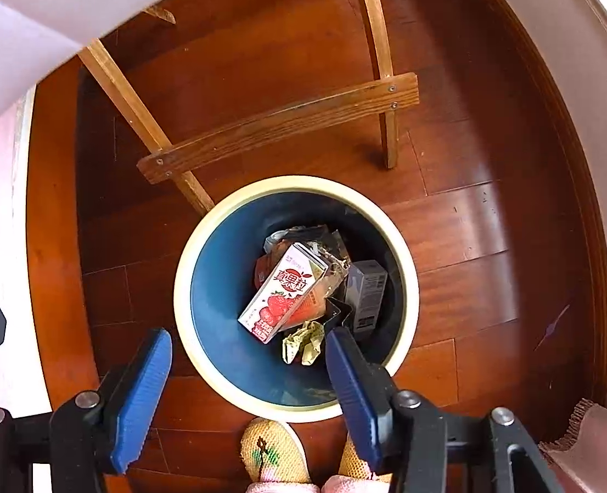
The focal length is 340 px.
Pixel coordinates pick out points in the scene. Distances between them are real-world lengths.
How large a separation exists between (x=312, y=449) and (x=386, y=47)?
68.9 cm

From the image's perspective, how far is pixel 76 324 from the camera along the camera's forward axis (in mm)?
452

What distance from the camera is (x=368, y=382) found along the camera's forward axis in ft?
0.284

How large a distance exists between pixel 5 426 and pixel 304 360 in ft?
1.401

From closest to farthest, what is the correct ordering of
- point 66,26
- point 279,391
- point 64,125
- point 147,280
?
1. point 66,26
2. point 279,391
3. point 64,125
4. point 147,280

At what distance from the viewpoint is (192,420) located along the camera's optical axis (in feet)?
2.037

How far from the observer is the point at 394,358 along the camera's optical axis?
12.48 inches

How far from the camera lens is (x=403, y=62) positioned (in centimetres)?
60.1

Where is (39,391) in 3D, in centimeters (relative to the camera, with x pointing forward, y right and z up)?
(31.7, -34.5, -20.2)

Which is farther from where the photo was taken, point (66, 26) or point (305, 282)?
point (305, 282)

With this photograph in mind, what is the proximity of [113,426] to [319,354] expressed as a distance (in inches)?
16.90

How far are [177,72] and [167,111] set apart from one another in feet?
0.349

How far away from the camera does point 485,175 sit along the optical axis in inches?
22.10

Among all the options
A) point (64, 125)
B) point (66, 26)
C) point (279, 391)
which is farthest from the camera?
point (64, 125)

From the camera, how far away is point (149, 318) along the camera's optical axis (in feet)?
2.148

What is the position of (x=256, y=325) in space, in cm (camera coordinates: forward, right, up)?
(46.7, -6.5, -11.2)

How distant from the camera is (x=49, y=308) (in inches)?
15.57

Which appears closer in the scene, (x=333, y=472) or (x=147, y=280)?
(x=333, y=472)

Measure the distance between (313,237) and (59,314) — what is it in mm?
409

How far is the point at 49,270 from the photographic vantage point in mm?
409

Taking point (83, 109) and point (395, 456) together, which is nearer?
point (395, 456)

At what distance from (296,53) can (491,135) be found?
440 mm

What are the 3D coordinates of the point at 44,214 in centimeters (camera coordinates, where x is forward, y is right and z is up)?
(41.5, -40.4, 5.1)
